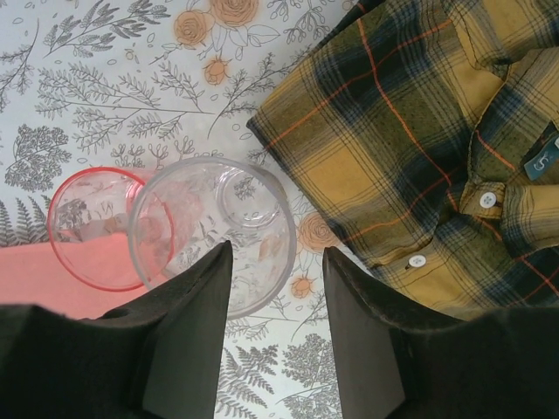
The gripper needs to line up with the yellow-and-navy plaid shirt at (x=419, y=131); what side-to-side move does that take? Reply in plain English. It's 10.2 cm to the right.
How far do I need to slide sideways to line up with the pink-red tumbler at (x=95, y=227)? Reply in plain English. Best guess: 17.0 cm to the left.
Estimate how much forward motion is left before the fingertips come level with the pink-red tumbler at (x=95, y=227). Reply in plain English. That'd be 10.7 cm.
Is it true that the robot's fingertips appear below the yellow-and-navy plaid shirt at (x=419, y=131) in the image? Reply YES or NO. YES.
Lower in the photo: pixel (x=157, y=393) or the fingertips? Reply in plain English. Pixel (x=157, y=393) is lower in the photo.
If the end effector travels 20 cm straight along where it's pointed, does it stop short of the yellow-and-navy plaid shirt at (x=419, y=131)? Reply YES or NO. NO.
